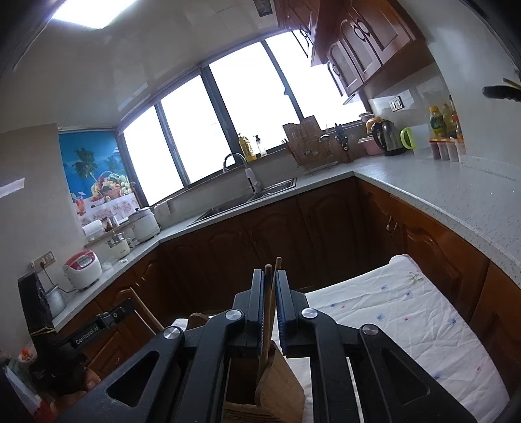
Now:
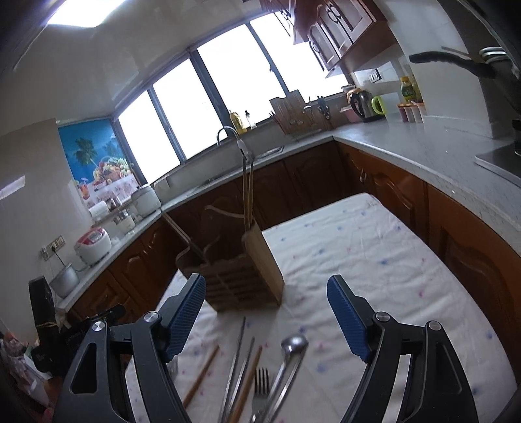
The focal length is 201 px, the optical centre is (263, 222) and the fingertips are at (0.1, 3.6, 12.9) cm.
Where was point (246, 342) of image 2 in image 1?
out of view
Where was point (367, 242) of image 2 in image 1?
[417, 344]
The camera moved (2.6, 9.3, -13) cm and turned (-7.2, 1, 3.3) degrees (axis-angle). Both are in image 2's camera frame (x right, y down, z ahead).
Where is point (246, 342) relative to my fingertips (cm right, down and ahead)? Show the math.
In image 1: out of view, so can't triangulate
Estimated depth ≈ 25.5 cm
Right of the camera ≈ -2.6 cm
Down from the camera ≈ 17.5 cm
Offset = (right, down, depth) - fingertips = (-2.6, 17.5, 25.5) - (0.1, 3.6, 12.9) = (-2.7, 13.9, 12.6) cm
Between the fingers? no
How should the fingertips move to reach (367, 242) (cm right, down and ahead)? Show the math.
In image 1: (417, 344)
Lens distortion: too large to triangulate
Estimated depth ≈ 32.3 cm
Right of the camera ≈ 18.5 cm
Down from the camera ≈ 3.5 cm
Offset = (right, down, depth) - fingertips = (18.5, 3.5, 32.3) - (0.1, 3.6, 12.9) = (18.4, -0.1, 19.4) cm
Between the fingers? no
